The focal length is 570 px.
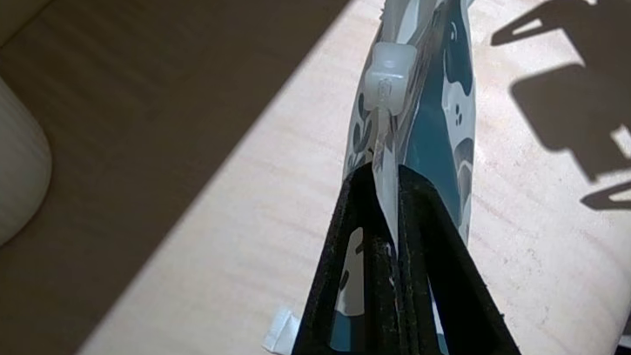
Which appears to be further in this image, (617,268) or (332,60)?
(332,60)

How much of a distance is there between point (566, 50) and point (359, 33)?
0.383 feet

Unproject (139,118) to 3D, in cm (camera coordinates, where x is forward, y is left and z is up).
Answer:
(30.1, 9.0, 3.0)

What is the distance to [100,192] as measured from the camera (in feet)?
0.92

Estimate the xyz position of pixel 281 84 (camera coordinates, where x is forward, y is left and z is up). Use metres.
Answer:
(0.309, 0.017, 0.049)

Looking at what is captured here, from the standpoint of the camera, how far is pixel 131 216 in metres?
0.27

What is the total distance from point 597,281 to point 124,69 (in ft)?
0.87

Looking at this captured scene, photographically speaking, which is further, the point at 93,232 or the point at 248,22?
the point at 248,22

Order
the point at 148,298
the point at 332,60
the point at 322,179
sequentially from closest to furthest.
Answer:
the point at 148,298 < the point at 322,179 < the point at 332,60

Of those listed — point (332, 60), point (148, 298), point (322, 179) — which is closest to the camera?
point (148, 298)

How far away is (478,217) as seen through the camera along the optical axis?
0.27 meters

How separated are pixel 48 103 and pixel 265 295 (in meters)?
0.16

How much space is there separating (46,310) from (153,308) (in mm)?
47

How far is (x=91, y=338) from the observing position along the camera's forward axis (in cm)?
24.8

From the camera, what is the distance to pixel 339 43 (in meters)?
0.32

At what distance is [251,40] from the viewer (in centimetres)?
32.3

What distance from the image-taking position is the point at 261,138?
0.29 meters

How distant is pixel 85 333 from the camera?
9.79 inches

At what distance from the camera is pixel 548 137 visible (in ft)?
0.95

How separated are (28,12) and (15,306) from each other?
0.560ft

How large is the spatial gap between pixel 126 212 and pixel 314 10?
155 millimetres

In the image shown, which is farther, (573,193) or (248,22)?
(248,22)

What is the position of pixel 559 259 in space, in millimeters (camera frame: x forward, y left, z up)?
(261, -115, -39)
